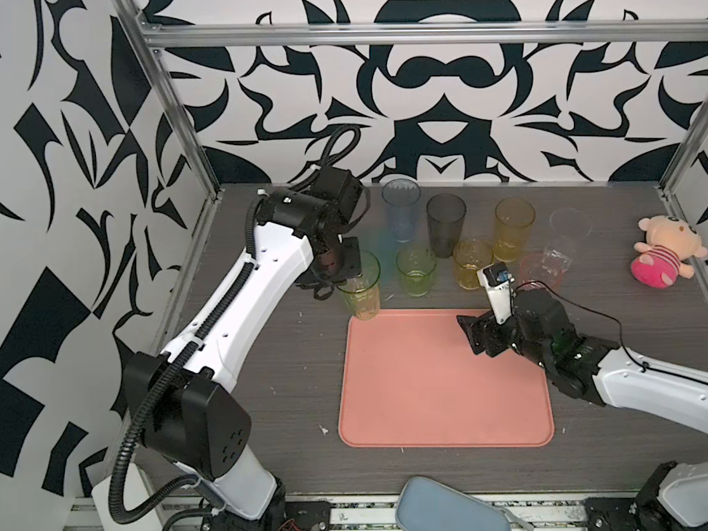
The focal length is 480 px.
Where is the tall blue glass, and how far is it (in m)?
(401, 196), 1.066 m
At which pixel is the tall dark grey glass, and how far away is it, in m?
(446, 213), 1.020 m
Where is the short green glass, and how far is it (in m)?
(414, 263), 1.051 m
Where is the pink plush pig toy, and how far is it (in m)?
(670, 247), 1.041 m
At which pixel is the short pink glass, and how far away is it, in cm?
(537, 271), 103.2 cm
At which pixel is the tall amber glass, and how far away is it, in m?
(513, 215), 1.004 m
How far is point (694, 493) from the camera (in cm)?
58.7
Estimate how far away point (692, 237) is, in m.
1.047
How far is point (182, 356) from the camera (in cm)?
44.4
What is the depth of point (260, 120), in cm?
113.6
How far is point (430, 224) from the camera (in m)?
1.022
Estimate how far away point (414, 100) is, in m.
1.101
